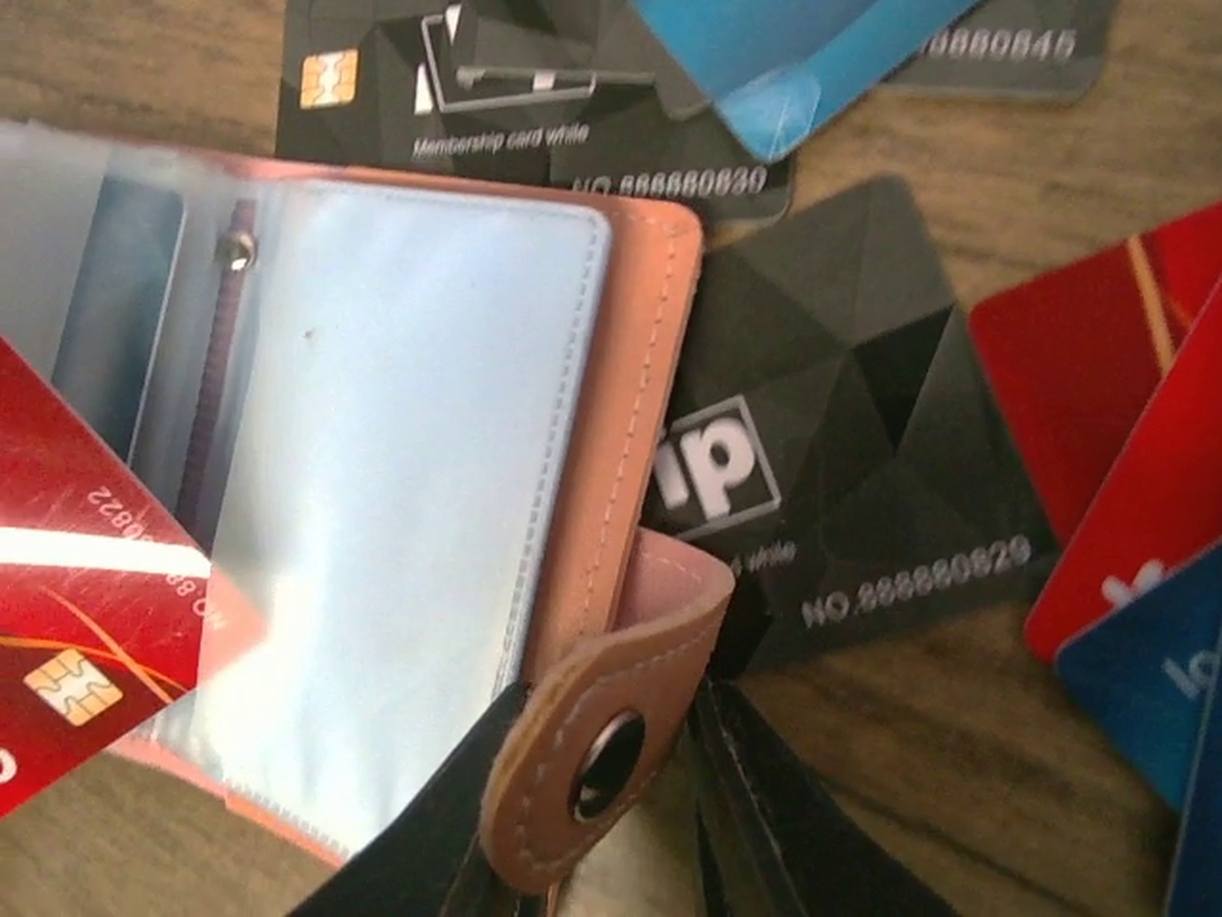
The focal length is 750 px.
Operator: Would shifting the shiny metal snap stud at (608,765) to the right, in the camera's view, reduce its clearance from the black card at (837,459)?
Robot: yes
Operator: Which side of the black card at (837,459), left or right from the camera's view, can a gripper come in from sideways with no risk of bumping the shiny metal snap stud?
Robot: right
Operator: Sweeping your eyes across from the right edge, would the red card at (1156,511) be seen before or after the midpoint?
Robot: before
